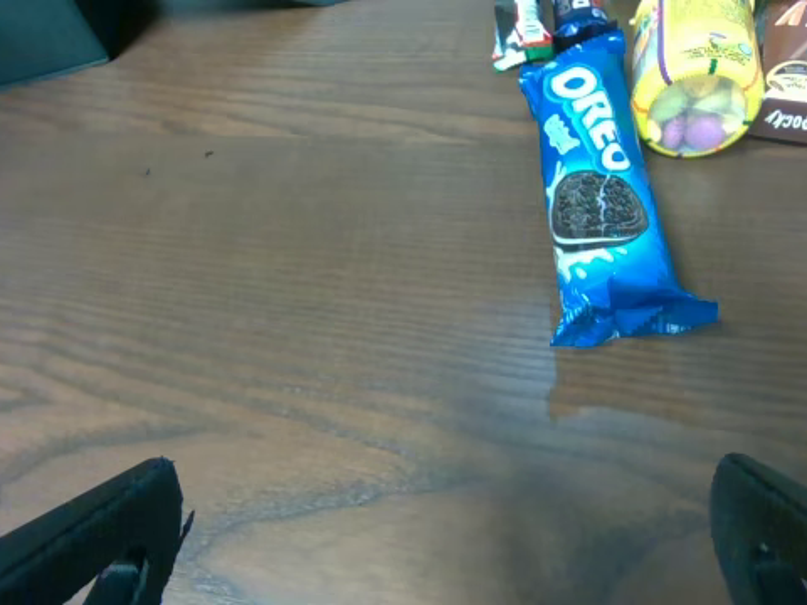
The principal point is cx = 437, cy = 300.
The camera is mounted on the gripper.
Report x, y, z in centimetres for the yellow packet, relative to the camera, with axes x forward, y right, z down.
[23.3, 11.2, -9.7]
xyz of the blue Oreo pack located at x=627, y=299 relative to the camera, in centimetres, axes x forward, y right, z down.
[19.7, 6.9, 0.0]
